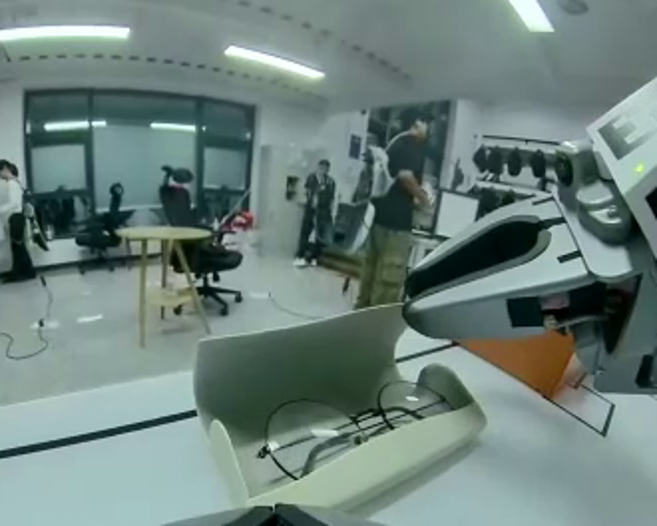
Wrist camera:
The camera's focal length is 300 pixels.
Q1. Do you think the spot at pixel 335,122 or the spot at pixel 192,156 is closer to the camera?
A1. The spot at pixel 192,156.

Q2. Which is closest to the camera between the spot at pixel 389,86 and the spot at pixel 490,281?
A2. The spot at pixel 490,281.

Q3. What depth does the camera see the spot at pixel 110,134 at? I need it in metres. Round it.
A3. 3.7 m.

